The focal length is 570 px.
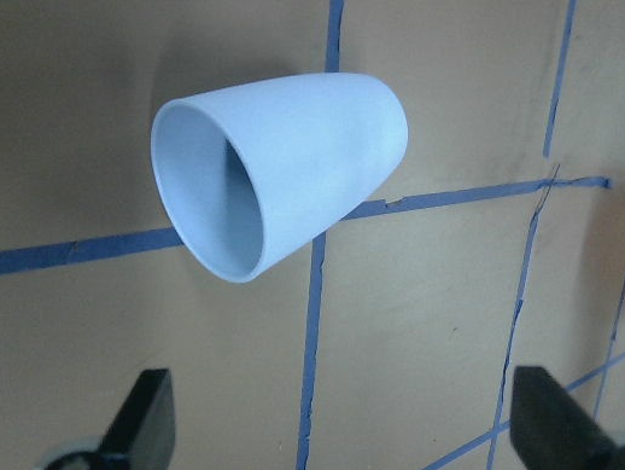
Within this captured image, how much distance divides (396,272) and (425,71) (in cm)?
13.2

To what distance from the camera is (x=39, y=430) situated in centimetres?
25.2

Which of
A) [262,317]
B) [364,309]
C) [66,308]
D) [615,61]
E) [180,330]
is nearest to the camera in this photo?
[66,308]

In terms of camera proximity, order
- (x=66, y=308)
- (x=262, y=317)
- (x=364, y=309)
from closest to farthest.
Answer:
(x=66, y=308) < (x=262, y=317) < (x=364, y=309)

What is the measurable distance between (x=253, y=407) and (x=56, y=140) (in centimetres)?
19.0

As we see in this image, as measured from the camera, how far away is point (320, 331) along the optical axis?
35.4 centimetres

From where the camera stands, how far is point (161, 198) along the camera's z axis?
10.33 inches

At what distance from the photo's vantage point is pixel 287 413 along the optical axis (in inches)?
13.93

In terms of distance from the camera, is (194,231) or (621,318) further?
(621,318)

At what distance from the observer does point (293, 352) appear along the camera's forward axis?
1.129ft

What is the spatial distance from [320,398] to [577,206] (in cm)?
32.4

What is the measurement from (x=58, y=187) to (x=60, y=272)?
0.121ft

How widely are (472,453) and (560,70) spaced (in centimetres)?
34.7

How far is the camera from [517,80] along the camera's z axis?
0.42 metres

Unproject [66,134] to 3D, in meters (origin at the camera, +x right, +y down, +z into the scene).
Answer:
(-0.101, -0.041, 0.229)

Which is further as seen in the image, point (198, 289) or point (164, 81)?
point (198, 289)

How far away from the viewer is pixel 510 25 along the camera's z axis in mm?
401

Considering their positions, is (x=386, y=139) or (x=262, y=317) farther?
(x=262, y=317)

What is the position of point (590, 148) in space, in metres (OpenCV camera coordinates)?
(0.255, -0.080, 0.523)

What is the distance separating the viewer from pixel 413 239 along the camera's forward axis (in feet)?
1.28

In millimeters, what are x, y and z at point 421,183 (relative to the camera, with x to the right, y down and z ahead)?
(73, -35, 382)

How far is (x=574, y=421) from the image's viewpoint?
4.47 inches

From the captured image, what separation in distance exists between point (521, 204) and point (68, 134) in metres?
0.37
